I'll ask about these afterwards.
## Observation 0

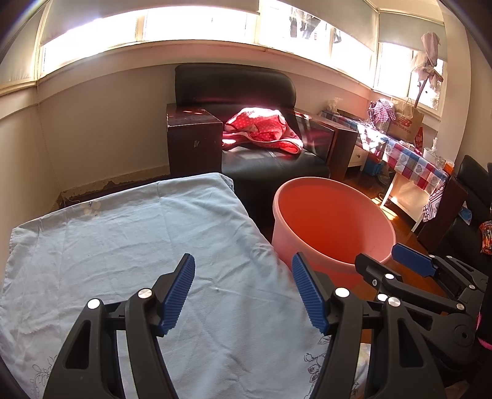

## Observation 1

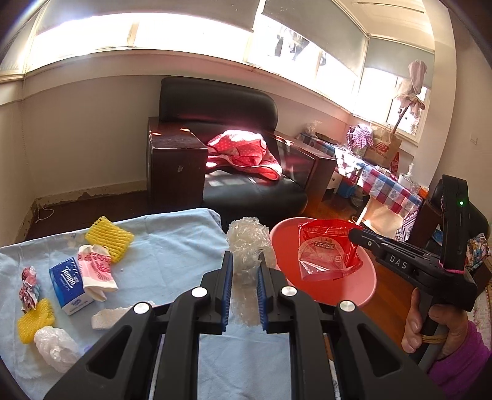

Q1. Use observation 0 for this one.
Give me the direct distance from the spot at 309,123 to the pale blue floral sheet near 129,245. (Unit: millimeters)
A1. Just about 1002 millimeters.

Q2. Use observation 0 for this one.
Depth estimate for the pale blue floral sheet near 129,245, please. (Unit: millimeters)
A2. It's about 242 millimeters away.

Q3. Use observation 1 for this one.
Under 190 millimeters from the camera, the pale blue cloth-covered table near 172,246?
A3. no

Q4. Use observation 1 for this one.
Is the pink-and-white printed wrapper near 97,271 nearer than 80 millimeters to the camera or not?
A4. no

